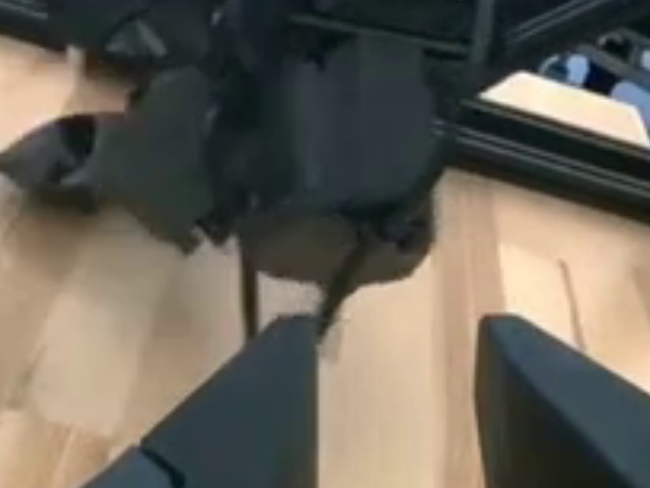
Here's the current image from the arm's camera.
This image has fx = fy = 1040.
Query: Which sits further from the lens, the point at (444, 298) or the point at (613, 237)? Use a full sentence.
Result: Comparing the point at (613, 237) with the point at (444, 298), the object at greater depth is the point at (613, 237).
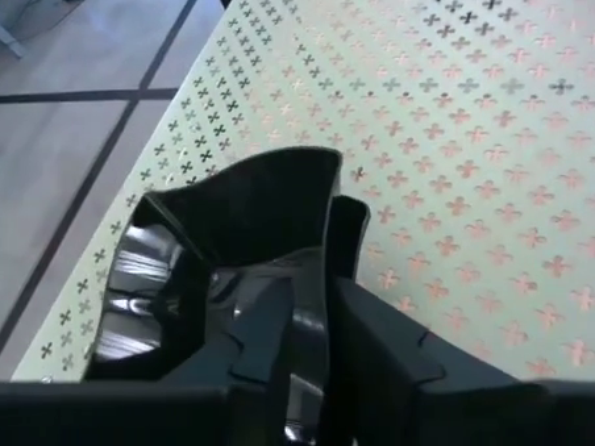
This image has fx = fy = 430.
Query: Which sits further from the lens, the point at (284, 355) or the glossy black wavy-rimmed mini plate at (225, 241)? Use a full sentence.
Result: Comparing the glossy black wavy-rimmed mini plate at (225, 241) with the point at (284, 355), the object at greater depth is the glossy black wavy-rimmed mini plate at (225, 241).
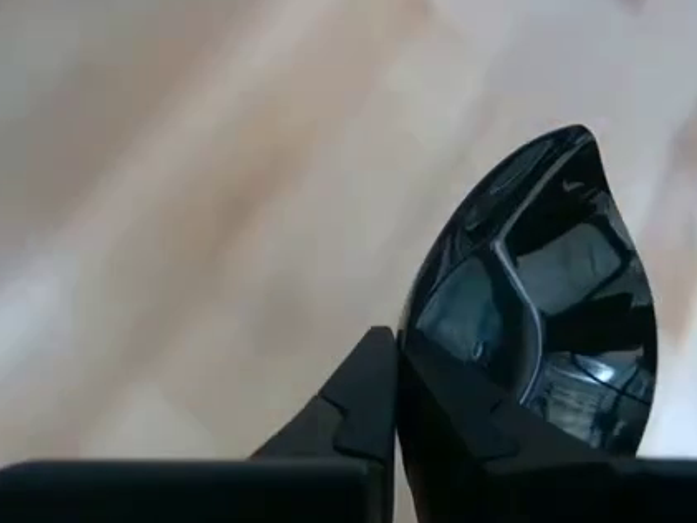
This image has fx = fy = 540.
Query: Which sits further from the lens, the plate at (542, 297) or the point at (158, 341)? Use a full sentence.
Result: Comparing the point at (158, 341) with the plate at (542, 297), the object at greater depth is the point at (158, 341).
